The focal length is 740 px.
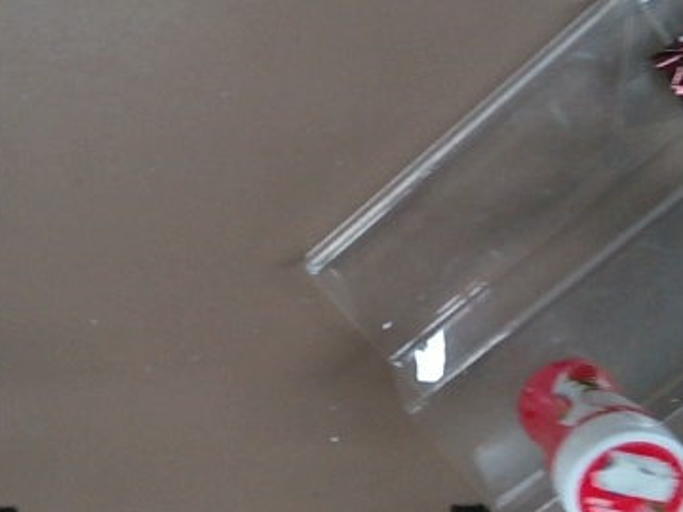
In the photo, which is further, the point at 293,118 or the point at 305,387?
the point at 305,387

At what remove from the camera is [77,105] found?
43.0cm

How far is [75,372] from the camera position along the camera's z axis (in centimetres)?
47.0

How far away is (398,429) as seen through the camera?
48.5 centimetres

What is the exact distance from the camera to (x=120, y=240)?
45.0cm

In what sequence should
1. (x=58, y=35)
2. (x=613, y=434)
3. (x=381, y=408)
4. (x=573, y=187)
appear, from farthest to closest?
(x=381, y=408)
(x=573, y=187)
(x=58, y=35)
(x=613, y=434)

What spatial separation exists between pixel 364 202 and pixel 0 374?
0.264 m

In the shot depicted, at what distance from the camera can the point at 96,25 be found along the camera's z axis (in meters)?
0.419

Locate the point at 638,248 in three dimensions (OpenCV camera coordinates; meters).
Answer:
(0.179, -0.005, 0.458)

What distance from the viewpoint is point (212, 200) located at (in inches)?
17.56

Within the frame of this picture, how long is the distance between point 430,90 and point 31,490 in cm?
37.6

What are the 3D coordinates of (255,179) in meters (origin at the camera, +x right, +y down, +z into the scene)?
(-0.052, -0.046, 0.444)

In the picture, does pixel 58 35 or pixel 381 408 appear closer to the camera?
pixel 58 35

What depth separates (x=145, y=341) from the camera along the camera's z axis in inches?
18.36

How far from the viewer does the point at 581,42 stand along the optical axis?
0.430 metres

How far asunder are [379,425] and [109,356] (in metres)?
0.182

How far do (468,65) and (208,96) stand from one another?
6.03 inches

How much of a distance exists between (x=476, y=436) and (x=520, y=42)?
0.248 meters

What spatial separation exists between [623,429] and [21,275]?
14.00 inches

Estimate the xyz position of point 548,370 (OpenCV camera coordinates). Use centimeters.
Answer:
(10.4, 5.8, 37.8)

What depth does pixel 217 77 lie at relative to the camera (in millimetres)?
429

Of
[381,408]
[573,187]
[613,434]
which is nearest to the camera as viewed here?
[613,434]
